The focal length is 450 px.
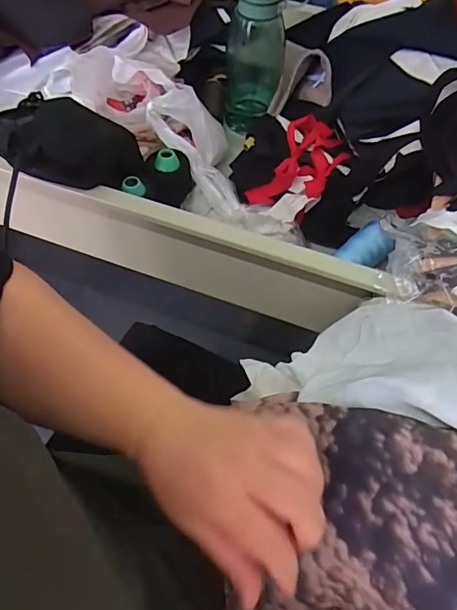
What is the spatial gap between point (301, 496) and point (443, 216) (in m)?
0.38

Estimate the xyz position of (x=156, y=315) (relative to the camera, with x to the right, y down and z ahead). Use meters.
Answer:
(-0.121, 0.018, 0.771)

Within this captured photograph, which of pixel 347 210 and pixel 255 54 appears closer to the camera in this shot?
pixel 347 210

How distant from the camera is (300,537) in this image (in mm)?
257

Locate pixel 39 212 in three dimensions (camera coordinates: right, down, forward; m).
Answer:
(-0.261, -0.129, 0.631)

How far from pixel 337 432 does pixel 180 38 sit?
2.231ft

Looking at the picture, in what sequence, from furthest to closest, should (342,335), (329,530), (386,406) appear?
(342,335) → (386,406) → (329,530)

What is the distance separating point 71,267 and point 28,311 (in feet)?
1.34

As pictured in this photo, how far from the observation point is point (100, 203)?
0.53 m

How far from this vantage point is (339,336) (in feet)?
1.57

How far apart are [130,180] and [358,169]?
30.9cm

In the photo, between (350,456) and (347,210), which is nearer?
(350,456)

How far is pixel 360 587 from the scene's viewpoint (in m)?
0.29

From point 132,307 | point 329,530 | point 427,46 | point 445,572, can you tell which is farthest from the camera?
point 132,307

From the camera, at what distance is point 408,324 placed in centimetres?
43.9

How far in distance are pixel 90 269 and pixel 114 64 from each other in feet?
0.98

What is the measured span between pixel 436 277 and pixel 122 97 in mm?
530

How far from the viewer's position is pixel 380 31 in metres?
0.66

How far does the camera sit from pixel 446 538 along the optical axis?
267mm

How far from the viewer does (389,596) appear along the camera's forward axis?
0.906 feet

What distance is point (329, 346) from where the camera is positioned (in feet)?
1.55

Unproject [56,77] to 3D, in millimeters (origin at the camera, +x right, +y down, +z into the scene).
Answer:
(-245, -325, 643)
